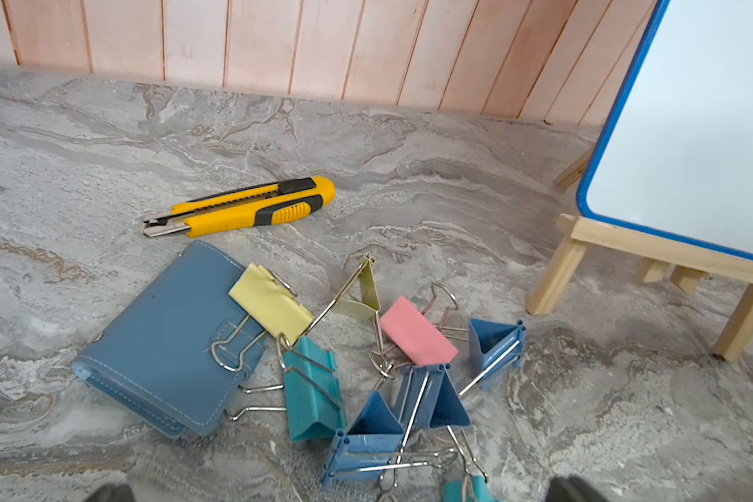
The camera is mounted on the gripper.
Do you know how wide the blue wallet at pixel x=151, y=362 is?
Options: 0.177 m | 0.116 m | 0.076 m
0.076 m

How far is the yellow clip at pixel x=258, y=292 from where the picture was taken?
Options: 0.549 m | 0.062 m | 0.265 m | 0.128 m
0.265 m

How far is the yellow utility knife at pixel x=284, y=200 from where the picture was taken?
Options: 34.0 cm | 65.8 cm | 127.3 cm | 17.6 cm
34.0 cm

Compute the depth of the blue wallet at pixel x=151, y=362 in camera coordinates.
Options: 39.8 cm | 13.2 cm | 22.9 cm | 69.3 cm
22.9 cm

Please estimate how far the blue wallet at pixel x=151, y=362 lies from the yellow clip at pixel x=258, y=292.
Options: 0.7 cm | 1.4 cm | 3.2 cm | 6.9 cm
6.9 cm

